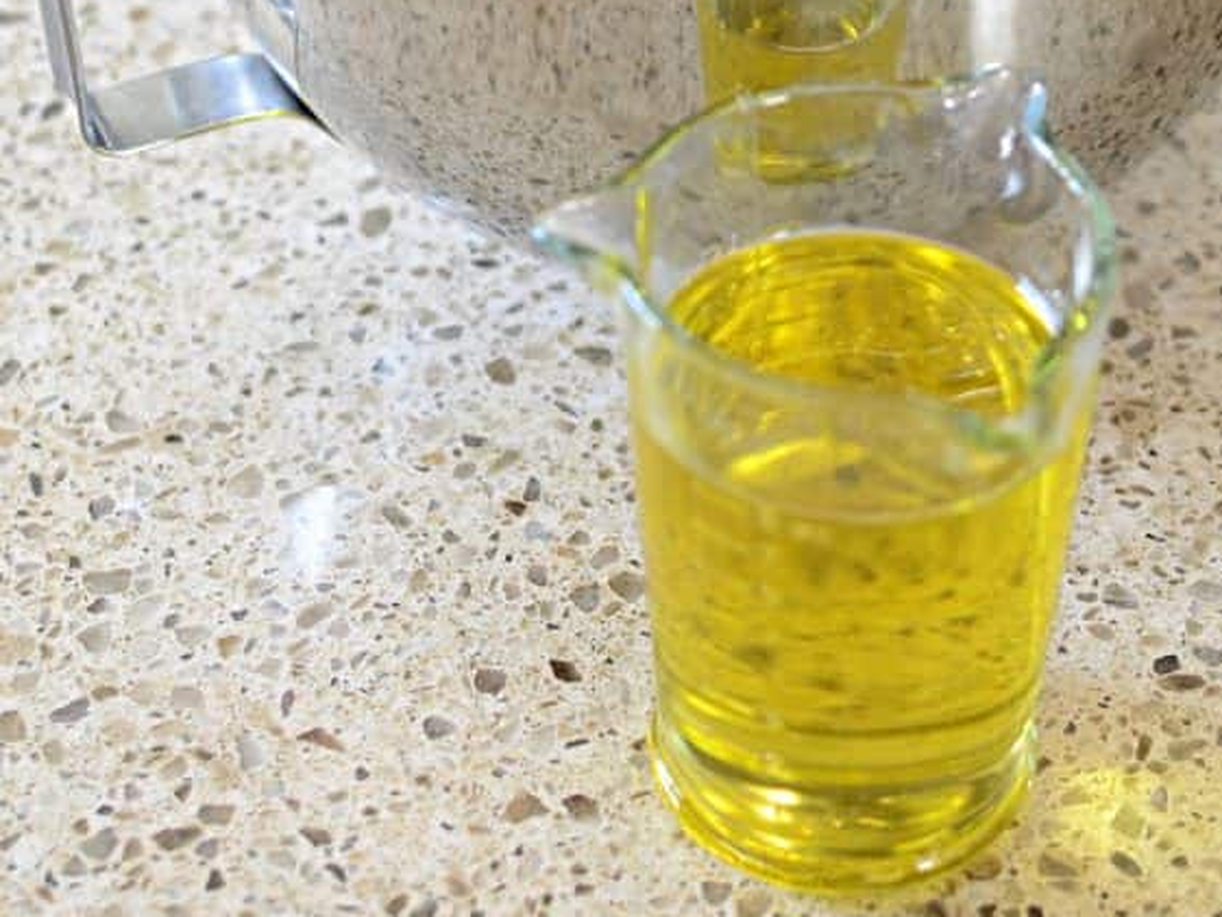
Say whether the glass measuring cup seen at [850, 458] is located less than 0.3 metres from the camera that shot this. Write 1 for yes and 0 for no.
0
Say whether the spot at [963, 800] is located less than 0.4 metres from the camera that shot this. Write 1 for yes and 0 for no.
0
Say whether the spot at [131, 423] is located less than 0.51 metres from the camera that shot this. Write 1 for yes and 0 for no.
0
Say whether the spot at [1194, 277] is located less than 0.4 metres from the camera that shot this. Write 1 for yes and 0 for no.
0
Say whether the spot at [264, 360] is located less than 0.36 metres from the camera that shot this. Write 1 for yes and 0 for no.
0
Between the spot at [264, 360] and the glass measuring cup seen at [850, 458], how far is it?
Approximately 203 millimetres.
